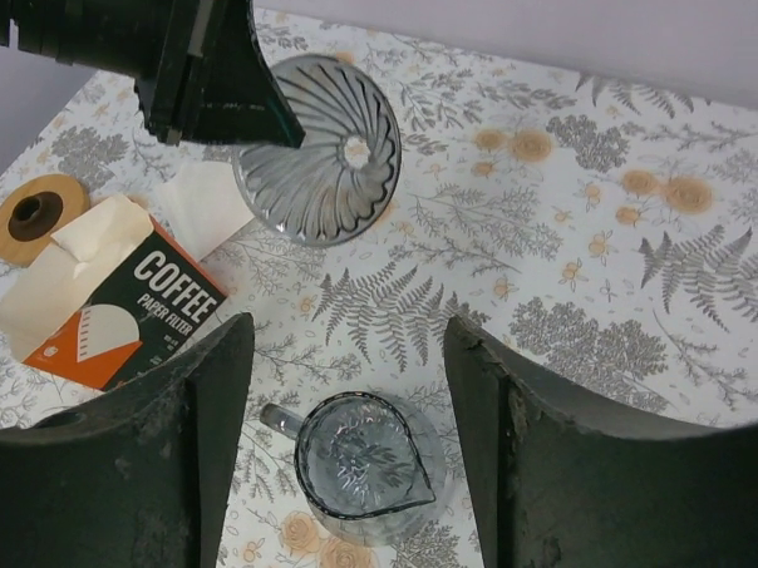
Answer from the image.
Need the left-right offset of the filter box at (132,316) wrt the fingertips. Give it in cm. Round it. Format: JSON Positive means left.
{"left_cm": 18}

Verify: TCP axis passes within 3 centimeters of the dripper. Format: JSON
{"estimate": false}

